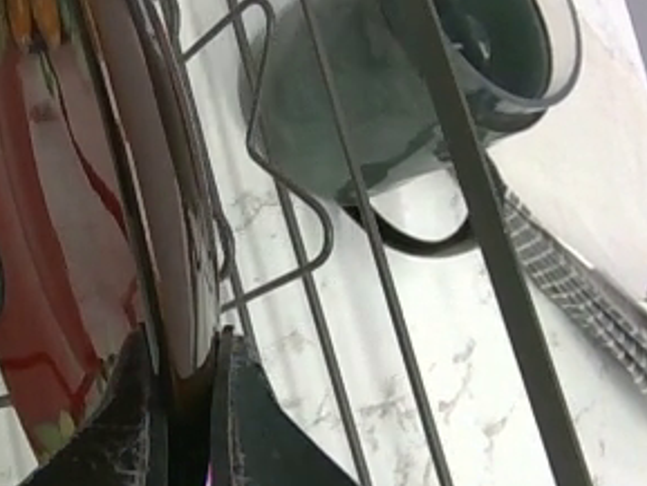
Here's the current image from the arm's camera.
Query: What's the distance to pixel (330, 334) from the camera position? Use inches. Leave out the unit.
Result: 13.5
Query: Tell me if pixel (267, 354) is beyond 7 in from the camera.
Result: Yep
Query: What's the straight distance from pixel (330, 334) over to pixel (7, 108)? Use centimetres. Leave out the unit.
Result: 19.7
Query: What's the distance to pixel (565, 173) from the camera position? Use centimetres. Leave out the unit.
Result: 46.5
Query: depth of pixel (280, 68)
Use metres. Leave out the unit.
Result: 0.329
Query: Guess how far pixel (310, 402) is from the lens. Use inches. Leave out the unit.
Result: 12.9
